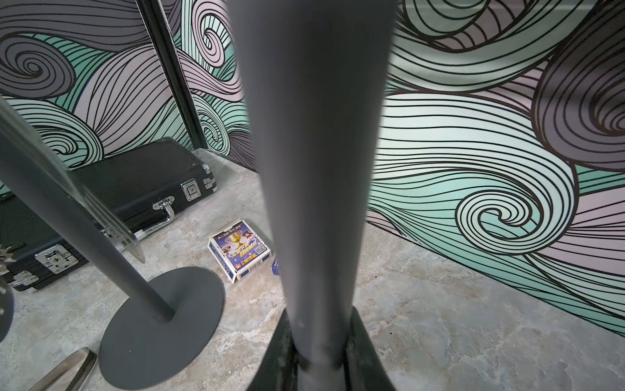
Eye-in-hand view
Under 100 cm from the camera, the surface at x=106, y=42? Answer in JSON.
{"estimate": true}
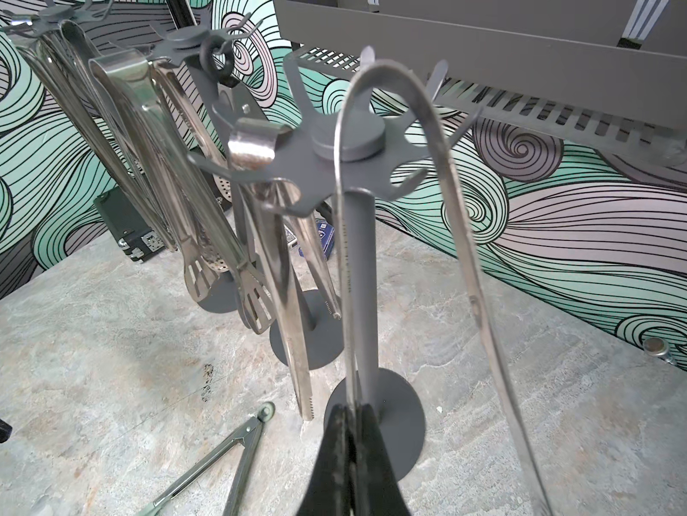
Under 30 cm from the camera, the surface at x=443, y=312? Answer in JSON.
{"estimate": false}
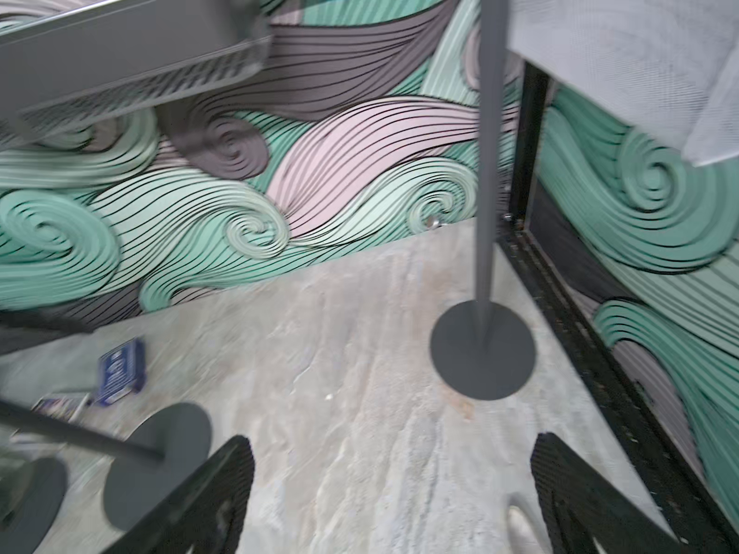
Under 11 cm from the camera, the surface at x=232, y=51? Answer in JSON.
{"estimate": false}
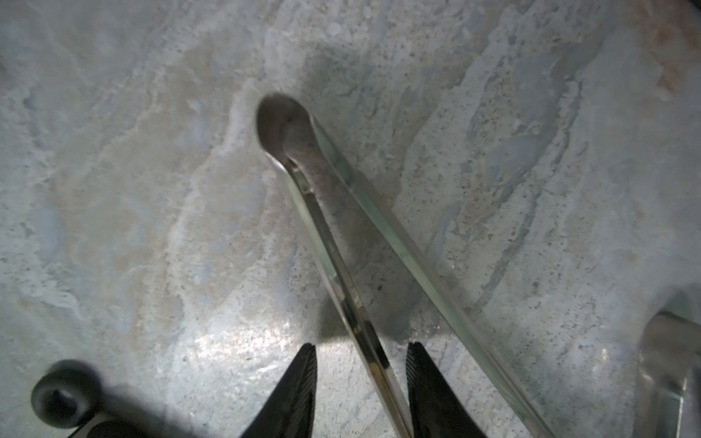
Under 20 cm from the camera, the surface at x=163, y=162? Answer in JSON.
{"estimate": true}
